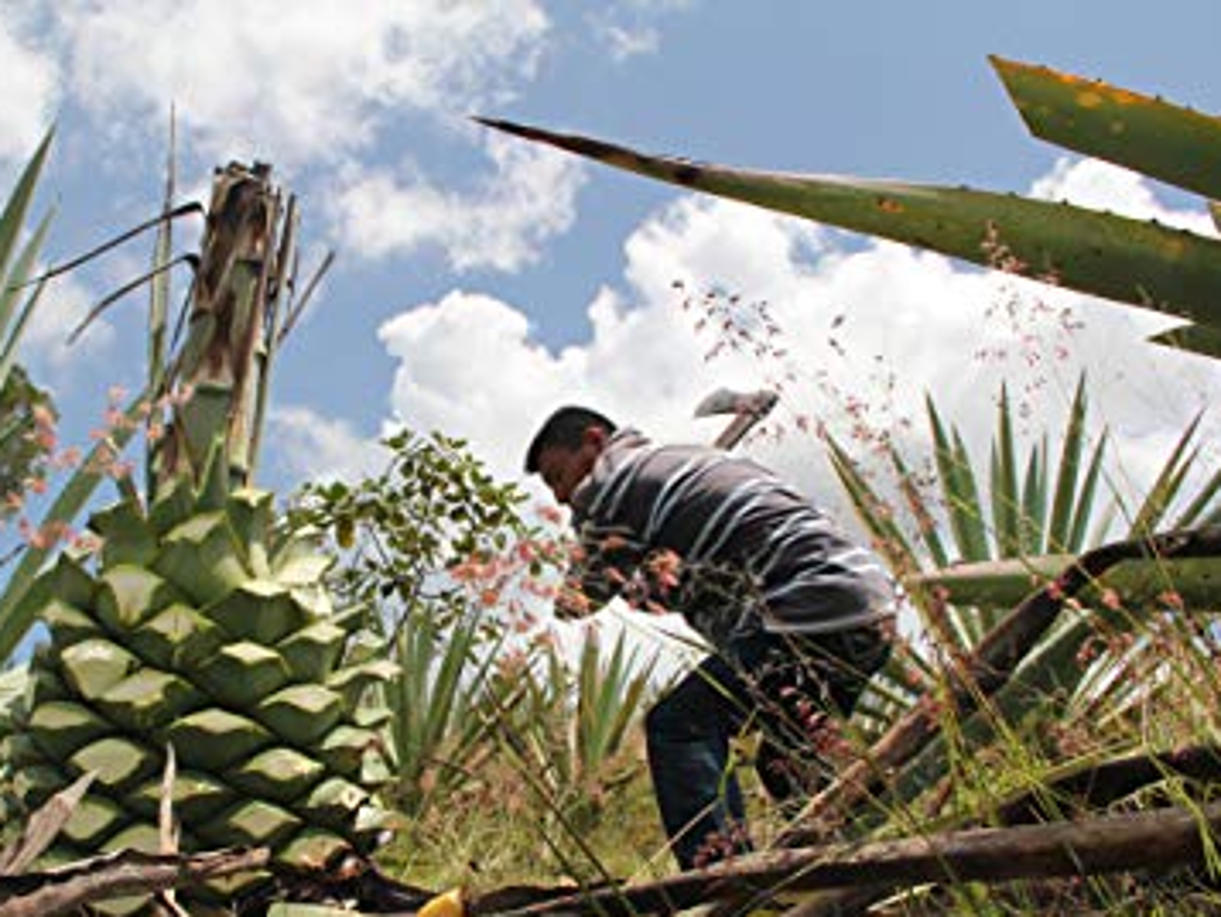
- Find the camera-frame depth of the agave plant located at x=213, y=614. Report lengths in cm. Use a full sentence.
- The camera is separated from the agave plant located at x=213, y=614 by 327.5 cm.
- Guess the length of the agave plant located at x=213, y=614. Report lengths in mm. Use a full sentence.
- Based on the photo, the length of the agave plant located at x=213, y=614 is estimated at 1128 mm.
